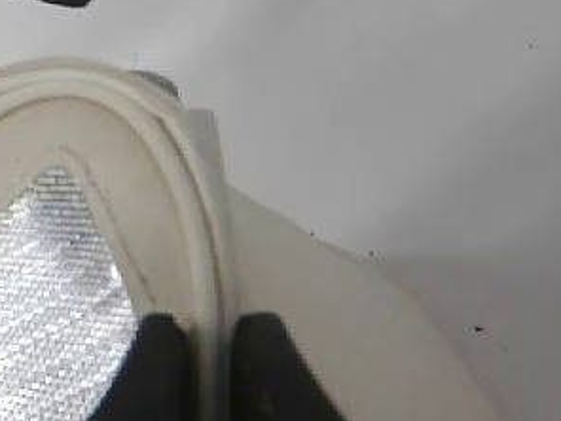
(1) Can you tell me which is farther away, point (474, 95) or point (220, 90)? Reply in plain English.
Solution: Of point (474, 95) and point (220, 90), the one farther from the camera is point (220, 90).
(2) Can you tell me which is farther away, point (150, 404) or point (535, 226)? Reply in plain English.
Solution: Of point (150, 404) and point (535, 226), the one farther from the camera is point (535, 226).
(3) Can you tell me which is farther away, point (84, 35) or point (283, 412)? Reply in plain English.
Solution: Of point (84, 35) and point (283, 412), the one farther from the camera is point (84, 35).
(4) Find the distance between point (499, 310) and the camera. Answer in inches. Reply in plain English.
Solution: Measured from the camera, point (499, 310) is 9.0 inches away.
